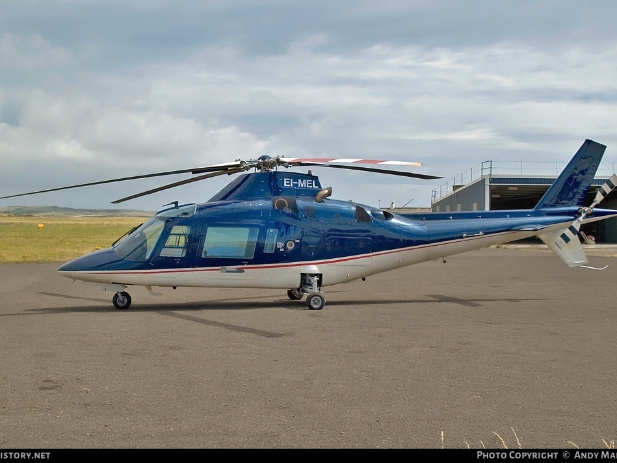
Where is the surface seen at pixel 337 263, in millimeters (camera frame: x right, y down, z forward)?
(699, 787, 13738)

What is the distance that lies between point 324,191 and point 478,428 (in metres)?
9.24

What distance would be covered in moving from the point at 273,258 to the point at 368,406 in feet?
25.3

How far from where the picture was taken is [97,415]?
540 cm

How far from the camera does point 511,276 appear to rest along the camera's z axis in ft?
70.3

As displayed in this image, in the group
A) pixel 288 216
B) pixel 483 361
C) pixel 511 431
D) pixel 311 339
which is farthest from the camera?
pixel 288 216

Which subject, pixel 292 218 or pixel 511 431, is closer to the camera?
pixel 511 431

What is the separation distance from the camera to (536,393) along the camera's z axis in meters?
6.24

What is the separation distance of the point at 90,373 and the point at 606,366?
22.0 feet

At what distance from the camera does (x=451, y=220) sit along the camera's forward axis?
48.7ft

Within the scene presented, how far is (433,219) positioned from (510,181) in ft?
105

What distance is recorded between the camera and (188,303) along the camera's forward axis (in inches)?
555

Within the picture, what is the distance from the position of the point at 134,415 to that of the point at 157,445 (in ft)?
2.80

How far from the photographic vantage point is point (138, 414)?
214 inches

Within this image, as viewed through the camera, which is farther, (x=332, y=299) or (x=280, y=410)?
(x=332, y=299)

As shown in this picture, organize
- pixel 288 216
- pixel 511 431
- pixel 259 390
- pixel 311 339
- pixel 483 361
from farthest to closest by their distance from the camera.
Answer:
pixel 288 216, pixel 311 339, pixel 483 361, pixel 259 390, pixel 511 431

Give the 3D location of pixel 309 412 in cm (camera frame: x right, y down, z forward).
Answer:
(1, 179, 554)

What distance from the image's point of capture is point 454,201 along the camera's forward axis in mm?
49943

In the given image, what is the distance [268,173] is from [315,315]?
3.85 m

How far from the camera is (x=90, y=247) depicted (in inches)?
1764

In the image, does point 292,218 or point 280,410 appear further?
point 292,218

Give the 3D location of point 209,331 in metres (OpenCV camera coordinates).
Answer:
(-1.76, 1.78, 10.01)

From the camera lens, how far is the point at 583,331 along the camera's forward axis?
10033 millimetres
